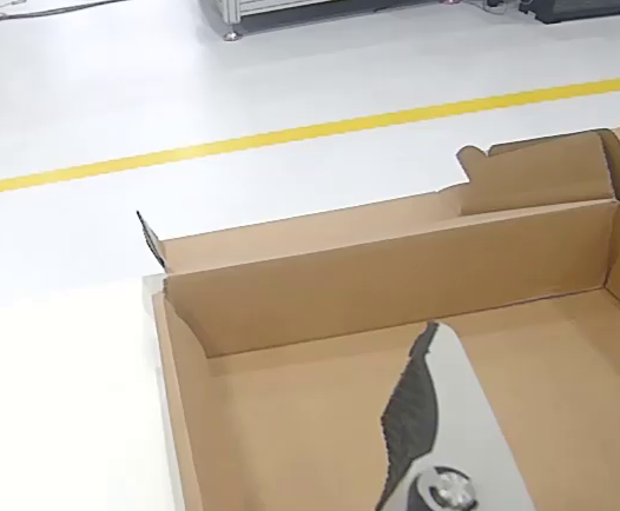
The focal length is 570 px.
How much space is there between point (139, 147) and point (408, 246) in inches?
76.41

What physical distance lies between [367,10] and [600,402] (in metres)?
3.166

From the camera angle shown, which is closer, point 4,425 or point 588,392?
point 4,425

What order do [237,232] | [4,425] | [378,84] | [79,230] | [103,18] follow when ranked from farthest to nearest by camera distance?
[103,18], [378,84], [79,230], [237,232], [4,425]

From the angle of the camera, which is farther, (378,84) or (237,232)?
(378,84)

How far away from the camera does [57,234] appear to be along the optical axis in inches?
67.40

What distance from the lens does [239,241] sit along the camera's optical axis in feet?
2.032

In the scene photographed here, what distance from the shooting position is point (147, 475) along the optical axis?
33.1 centimetres

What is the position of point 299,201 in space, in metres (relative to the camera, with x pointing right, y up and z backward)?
(-0.034, 0.169, -1.879)

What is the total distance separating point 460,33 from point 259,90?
997 mm

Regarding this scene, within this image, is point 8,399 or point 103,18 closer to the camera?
point 8,399

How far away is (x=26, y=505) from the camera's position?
303 millimetres

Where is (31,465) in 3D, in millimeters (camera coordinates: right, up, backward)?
(-174, -137, -324)

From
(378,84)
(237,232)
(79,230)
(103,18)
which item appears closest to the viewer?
(237,232)

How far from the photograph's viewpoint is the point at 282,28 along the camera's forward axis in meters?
3.097

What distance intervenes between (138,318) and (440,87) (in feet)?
7.419

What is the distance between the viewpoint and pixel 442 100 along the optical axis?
2416 millimetres

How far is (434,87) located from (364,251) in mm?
2230

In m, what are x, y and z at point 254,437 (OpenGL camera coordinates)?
(-0.032, -0.112, -0.348)

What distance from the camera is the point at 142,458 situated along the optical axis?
0.340 m

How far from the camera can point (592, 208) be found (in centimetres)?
44.4

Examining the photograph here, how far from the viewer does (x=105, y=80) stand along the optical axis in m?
2.693

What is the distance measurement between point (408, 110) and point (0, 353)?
2137 mm
